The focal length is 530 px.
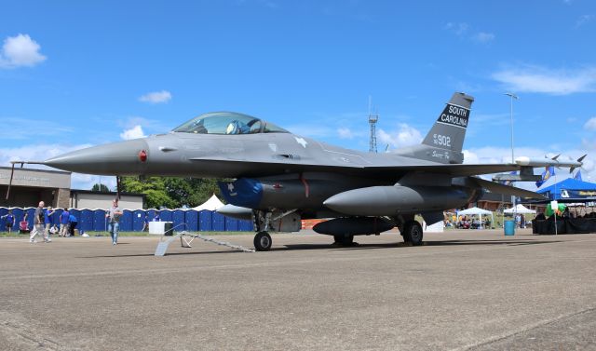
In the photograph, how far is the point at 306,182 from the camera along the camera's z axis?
42.8ft

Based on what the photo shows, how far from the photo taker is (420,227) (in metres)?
14.8

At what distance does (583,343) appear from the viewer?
2.95m

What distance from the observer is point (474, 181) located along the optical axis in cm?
1580

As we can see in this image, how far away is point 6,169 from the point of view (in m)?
47.5

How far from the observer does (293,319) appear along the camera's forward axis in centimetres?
367

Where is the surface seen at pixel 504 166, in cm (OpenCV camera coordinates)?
(530, -24, 1361)

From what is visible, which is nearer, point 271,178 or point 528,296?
point 528,296

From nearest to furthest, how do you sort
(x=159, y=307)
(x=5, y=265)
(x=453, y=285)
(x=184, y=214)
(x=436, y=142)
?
1. (x=159, y=307)
2. (x=453, y=285)
3. (x=5, y=265)
4. (x=436, y=142)
5. (x=184, y=214)

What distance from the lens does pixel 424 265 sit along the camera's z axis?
299 inches

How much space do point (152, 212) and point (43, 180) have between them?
15254mm

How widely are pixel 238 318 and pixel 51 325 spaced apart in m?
1.22

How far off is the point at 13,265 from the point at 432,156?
1257 cm

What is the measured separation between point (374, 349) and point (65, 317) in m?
2.23

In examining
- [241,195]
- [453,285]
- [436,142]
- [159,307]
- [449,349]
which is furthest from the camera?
[436,142]

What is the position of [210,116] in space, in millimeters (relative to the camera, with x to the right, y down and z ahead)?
(-1993, -1343, 12117)

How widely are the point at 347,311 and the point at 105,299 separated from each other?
2149mm

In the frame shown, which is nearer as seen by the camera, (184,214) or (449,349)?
(449,349)

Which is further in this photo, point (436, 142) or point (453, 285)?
point (436, 142)

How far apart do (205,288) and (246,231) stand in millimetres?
38313

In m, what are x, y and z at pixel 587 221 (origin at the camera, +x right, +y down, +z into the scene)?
(14.56, 2.30, 26.66)

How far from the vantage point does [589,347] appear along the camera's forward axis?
2.86 m

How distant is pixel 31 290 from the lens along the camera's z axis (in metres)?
5.14
